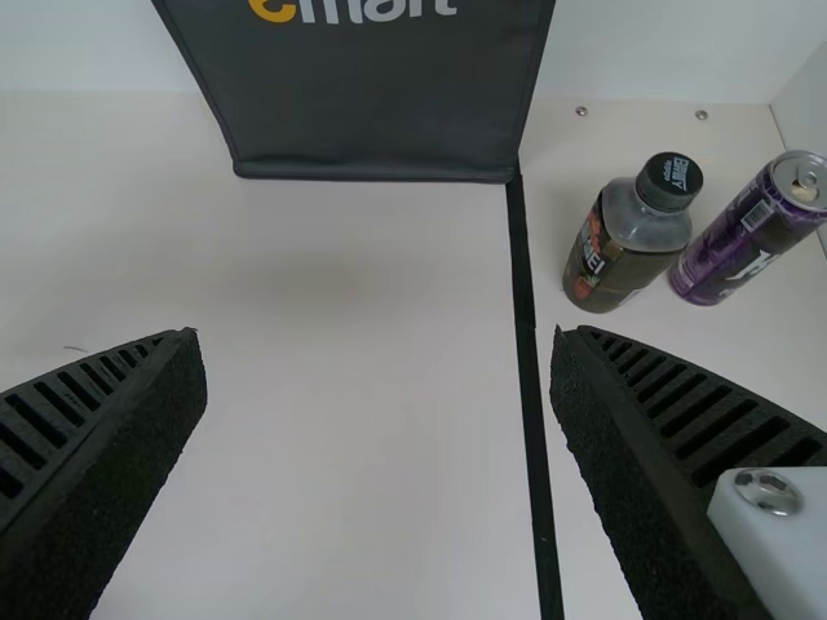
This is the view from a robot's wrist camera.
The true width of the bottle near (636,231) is 72 mm.
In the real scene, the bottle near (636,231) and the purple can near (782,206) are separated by 103 mm, point to point.
